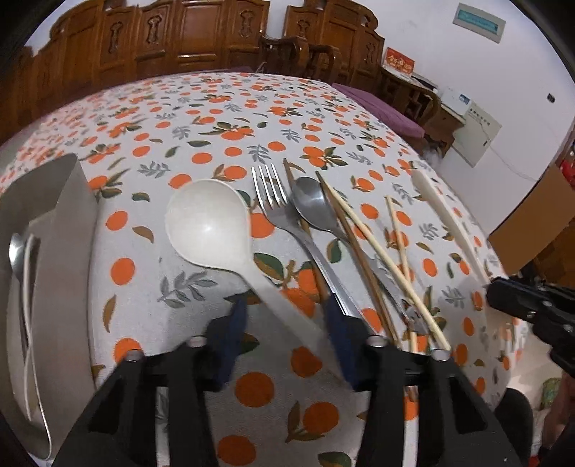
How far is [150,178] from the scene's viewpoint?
0.565 feet

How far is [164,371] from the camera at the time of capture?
0.063 m

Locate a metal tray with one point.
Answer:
(72, 201)

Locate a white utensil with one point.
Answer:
[28,288]

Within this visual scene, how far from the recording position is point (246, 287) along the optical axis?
0.449ft

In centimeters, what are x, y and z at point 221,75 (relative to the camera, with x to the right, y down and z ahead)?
(-16.2, -42.1, 41.6)

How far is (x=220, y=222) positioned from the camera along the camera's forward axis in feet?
0.481

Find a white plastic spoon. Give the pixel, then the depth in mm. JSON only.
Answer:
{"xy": [207, 223], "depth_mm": 145}

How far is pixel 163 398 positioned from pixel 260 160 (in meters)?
0.221

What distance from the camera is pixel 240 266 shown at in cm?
14.3

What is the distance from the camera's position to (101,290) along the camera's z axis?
10.8cm

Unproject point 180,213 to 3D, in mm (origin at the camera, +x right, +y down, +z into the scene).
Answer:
(-74, -21, 139)

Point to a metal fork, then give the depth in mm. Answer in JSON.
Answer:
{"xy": [271, 199], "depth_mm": 185}

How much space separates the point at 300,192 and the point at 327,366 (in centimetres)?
13.0

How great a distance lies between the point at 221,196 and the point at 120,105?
37.6 centimetres

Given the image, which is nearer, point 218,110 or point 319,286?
point 319,286

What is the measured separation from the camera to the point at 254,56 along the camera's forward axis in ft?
2.759

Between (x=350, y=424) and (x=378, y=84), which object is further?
(x=378, y=84)

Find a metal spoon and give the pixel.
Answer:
(16,247)

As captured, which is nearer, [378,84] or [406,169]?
[406,169]

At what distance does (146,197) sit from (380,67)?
1.619m

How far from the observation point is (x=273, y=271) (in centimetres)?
14.8
